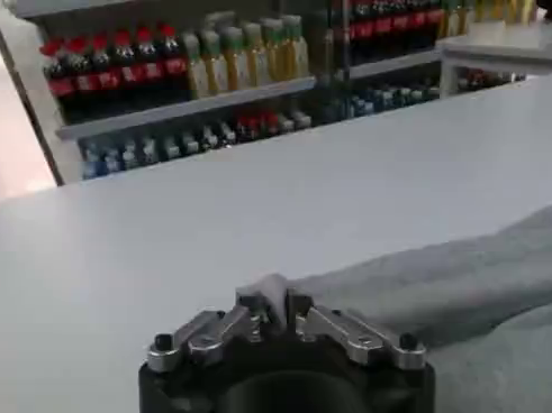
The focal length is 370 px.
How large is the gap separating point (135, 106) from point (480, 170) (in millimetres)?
1057

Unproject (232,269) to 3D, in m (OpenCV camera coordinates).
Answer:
(-0.038, 0.054, 0.313)

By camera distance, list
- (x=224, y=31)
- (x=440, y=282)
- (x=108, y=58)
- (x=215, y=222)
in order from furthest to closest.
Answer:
(x=224, y=31)
(x=108, y=58)
(x=215, y=222)
(x=440, y=282)

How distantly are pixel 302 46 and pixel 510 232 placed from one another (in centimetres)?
113.1

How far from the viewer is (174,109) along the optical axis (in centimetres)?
119.9

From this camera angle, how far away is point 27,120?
161.3cm

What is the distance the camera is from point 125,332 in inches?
10.22

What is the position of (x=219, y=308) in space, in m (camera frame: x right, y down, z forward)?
(-0.042, 0.076, 0.274)

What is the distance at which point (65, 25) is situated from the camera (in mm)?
1275

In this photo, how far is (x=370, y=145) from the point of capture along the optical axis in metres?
0.52

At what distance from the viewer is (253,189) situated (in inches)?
17.36

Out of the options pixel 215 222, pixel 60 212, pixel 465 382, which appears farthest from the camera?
pixel 60 212

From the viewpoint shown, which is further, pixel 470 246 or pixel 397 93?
pixel 397 93

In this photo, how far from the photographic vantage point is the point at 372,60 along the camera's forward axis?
139.3 cm

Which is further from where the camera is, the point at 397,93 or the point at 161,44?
the point at 397,93

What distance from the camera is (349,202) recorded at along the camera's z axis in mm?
393

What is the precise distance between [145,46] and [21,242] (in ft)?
3.06

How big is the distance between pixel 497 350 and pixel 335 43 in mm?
1164

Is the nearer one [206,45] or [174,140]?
[206,45]

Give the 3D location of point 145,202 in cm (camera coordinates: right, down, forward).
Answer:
(-15.9, -0.5, 44.1)

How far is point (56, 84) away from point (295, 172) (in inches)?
38.72

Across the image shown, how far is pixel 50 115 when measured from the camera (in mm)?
1097

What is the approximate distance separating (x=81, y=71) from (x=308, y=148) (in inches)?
35.92
